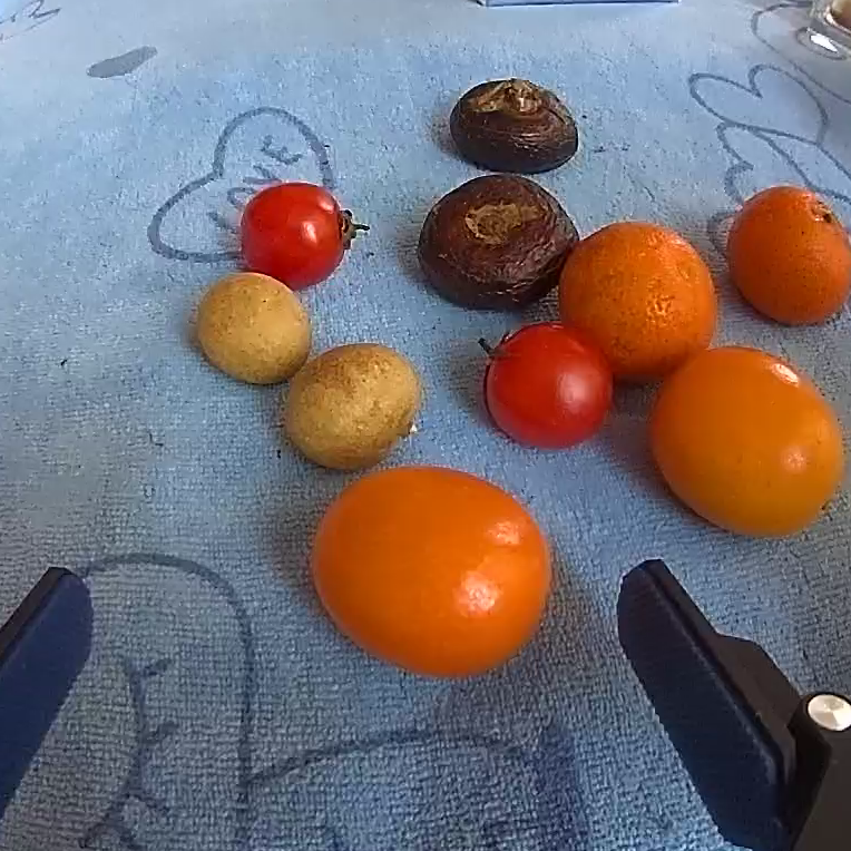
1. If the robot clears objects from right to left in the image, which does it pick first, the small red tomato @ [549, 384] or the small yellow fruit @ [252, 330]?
the small red tomato
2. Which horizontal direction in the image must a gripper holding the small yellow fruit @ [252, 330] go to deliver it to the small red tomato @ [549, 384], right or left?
right
